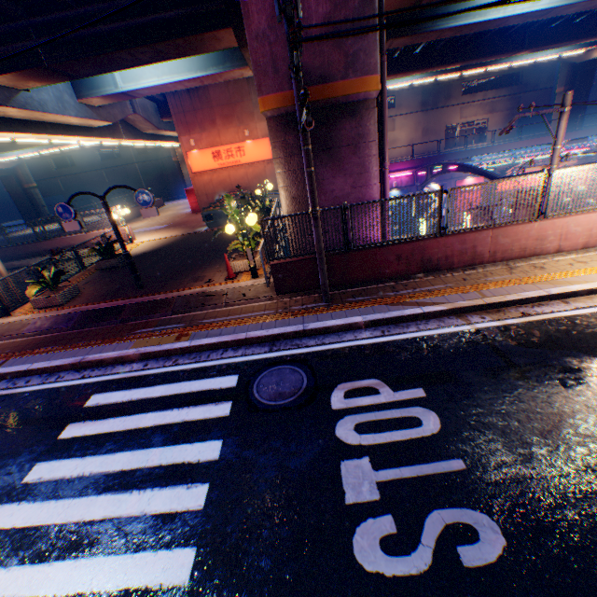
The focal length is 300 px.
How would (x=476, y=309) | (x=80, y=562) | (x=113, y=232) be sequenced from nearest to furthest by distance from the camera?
(x=80, y=562) < (x=476, y=309) < (x=113, y=232)

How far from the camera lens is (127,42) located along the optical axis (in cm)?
1063

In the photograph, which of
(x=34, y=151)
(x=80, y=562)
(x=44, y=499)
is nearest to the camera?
(x=80, y=562)

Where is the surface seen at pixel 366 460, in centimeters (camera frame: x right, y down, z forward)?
(93, 223, 411)

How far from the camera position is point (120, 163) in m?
46.5

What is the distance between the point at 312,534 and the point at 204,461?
1.93 m

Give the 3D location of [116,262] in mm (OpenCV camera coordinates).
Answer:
(-8362, -1647, 13688)

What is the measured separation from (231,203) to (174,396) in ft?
20.9

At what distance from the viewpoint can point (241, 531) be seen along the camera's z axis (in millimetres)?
3578

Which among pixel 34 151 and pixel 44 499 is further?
pixel 34 151

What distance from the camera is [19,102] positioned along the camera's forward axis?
1236 cm

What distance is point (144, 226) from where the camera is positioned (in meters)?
24.3

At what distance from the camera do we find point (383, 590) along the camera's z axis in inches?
115

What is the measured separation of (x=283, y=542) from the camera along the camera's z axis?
341 centimetres

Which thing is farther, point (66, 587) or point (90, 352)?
point (90, 352)

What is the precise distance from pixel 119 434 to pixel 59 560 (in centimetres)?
184

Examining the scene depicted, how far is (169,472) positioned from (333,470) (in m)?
2.44

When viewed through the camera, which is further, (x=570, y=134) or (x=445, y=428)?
(x=570, y=134)

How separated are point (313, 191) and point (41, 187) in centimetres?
6046

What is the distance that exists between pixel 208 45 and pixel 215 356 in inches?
480

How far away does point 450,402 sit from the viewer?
4.74 m

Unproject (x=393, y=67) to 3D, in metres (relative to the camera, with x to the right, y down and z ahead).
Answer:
(7.78, -18.96, 24.52)

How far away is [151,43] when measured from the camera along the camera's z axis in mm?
10648
